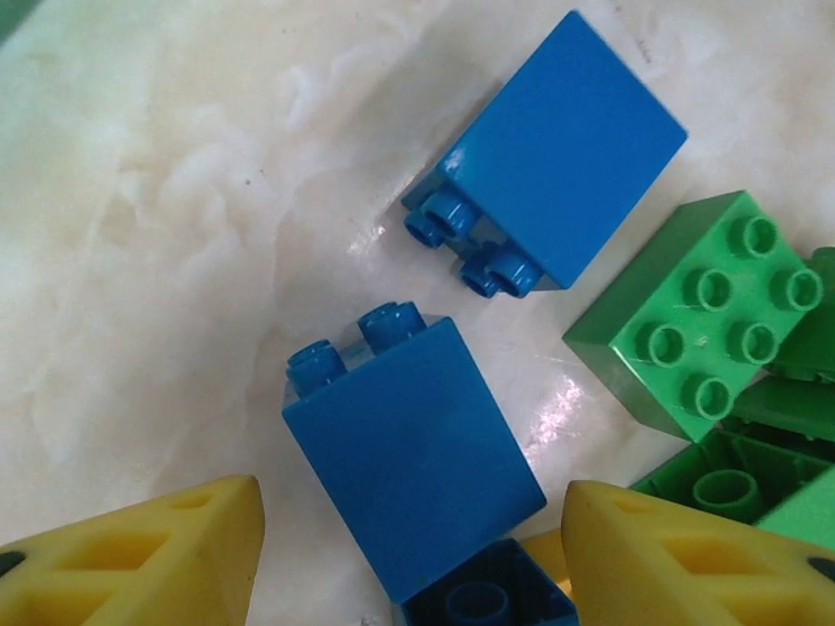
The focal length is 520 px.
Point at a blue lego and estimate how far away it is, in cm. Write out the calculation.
Pixel: (397, 437)
Edge pixels: (327, 491), (490, 394)
Size in the image = sqrt((490 - 327)^2 + (491 - 394)^2) = 190 px
True size: about 3.1 cm
Depth = focal length * true size / size in the image = 520 * 3.1 / 190 = 8.5 cm
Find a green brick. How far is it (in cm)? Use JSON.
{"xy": [705, 313], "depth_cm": 11.0}
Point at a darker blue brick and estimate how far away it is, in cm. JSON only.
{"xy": [489, 603], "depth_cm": 10.4}
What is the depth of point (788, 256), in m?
0.11
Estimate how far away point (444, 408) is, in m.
0.08
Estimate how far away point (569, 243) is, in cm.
8.9
